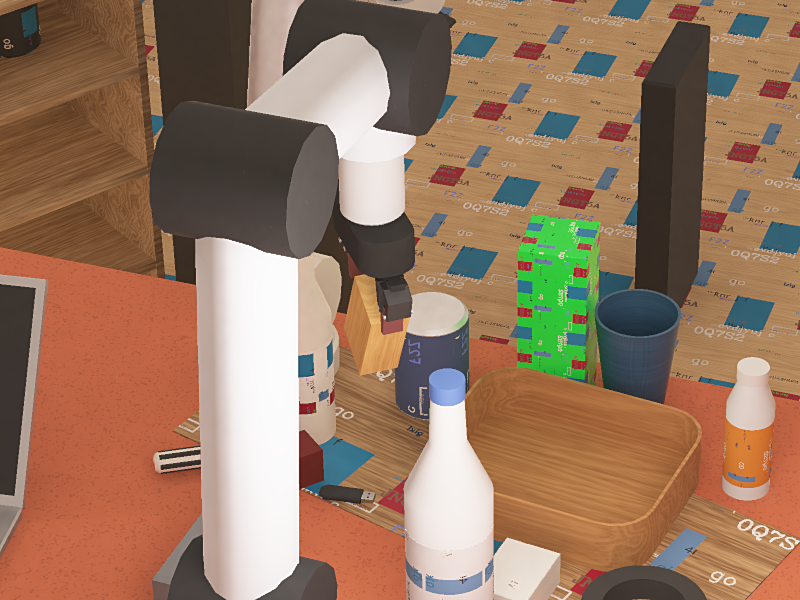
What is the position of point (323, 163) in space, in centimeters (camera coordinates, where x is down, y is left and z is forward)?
(-10.1, 5.6, 194.8)

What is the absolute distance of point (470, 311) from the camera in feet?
14.290

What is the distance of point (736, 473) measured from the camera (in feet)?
8.192

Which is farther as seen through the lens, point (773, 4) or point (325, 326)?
point (773, 4)

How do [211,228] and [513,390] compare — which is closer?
[211,228]

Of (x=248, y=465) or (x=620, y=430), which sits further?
(x=620, y=430)

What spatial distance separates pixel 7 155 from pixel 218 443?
6.134 ft

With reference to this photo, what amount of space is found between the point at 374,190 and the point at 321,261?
426mm

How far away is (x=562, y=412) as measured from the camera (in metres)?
2.606

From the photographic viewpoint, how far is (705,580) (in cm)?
241.3

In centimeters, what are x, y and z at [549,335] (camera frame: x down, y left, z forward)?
(3.5, -14.5, 257.2)

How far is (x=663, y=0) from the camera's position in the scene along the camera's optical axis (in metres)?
5.236

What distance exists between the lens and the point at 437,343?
8.412 feet

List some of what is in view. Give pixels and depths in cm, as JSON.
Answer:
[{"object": "cup", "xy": [637, 342], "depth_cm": 255.6}, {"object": "block", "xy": [368, 330], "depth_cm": 226.4}]

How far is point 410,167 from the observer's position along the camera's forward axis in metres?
4.734

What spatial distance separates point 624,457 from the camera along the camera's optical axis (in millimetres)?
2562

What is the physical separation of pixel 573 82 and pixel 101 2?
1.458 metres

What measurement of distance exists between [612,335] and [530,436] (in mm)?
130
